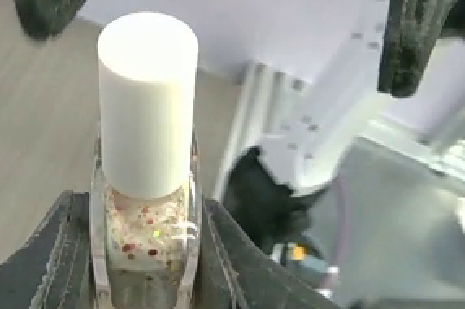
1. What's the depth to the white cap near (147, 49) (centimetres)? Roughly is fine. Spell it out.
Ten centimetres.
